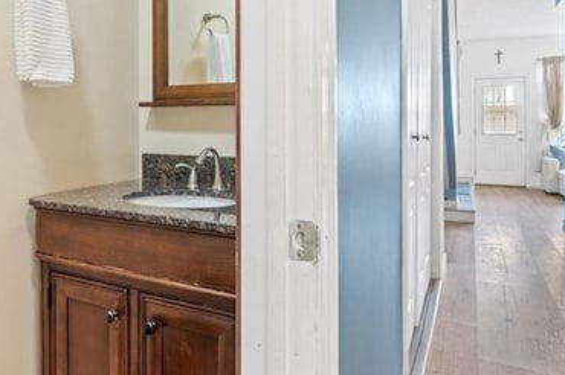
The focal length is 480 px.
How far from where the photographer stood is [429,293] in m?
3.18

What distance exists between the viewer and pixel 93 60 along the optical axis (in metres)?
1.69

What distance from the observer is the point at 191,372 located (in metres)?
1.25

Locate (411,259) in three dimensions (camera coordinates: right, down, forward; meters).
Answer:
(0.52, 0.29, 2.05)

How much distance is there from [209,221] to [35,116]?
0.77 metres

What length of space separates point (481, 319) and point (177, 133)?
1.99 meters

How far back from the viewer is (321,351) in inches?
28.6

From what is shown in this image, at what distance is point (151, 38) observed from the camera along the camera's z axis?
1885 millimetres

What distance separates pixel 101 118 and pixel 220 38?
55 centimetres

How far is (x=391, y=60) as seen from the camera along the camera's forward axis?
1.30 meters

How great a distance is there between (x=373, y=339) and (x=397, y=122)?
0.63m

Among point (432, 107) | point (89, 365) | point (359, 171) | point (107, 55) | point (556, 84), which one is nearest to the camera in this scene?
point (359, 171)

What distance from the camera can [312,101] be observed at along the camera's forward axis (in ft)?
2.18

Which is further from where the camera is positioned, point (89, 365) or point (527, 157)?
point (527, 157)

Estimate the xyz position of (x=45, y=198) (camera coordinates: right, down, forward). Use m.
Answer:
(-0.74, 0.04, 1.44)

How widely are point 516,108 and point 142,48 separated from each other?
8027 millimetres

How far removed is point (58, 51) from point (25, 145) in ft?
1.06

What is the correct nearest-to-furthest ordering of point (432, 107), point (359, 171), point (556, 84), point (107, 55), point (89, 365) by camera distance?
point (359, 171)
point (89, 365)
point (107, 55)
point (432, 107)
point (556, 84)

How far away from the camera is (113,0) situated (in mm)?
1758

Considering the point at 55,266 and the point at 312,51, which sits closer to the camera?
the point at 312,51

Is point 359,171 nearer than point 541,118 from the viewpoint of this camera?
Yes

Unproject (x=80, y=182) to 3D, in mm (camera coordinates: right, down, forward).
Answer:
(-734, -20, 1681)

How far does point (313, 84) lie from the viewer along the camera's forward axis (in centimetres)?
66
